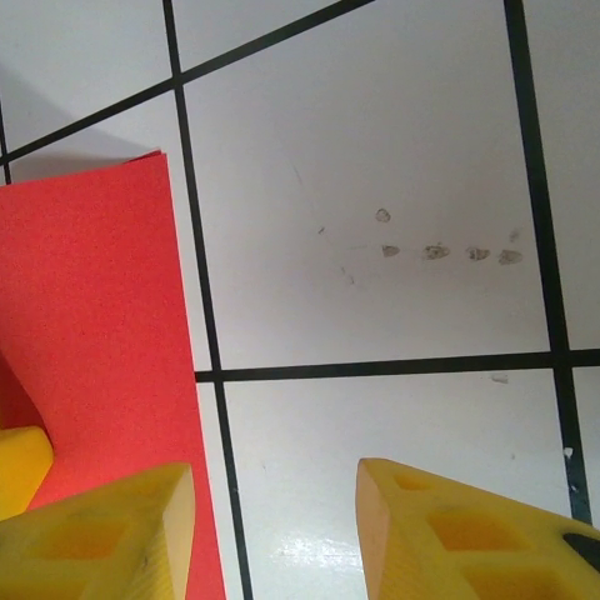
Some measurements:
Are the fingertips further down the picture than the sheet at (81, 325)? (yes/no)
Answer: Yes
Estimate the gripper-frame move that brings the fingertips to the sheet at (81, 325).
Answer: Left: 0.073 m; down: 0.021 m; forward: 0.102 m
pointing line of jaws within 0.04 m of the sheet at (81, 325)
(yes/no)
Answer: No
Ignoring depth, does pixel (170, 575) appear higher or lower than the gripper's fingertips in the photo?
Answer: Lower
